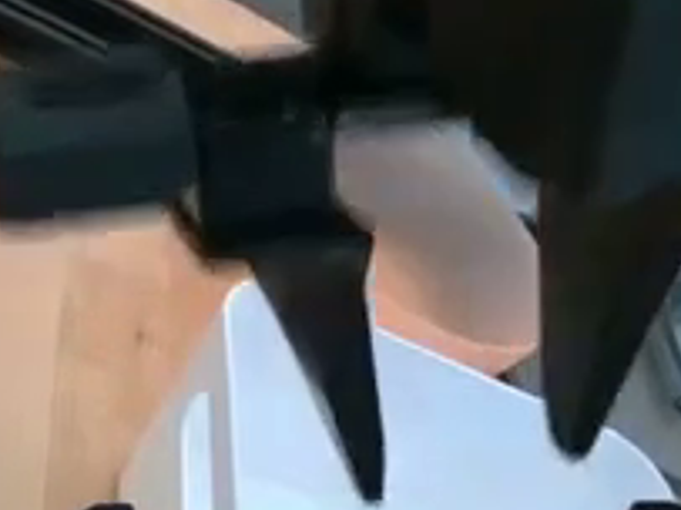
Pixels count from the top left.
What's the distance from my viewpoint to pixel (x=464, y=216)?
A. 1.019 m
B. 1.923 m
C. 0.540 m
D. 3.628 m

C. 0.540 m

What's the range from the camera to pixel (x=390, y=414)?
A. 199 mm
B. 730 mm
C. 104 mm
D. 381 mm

D. 381 mm

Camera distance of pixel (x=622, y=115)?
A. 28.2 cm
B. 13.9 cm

B. 13.9 cm

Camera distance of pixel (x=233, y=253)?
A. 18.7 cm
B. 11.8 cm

A. 18.7 cm

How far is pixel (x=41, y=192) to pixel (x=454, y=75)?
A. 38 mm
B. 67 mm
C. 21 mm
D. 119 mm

B. 67 mm

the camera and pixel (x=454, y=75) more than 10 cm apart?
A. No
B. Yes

B. Yes

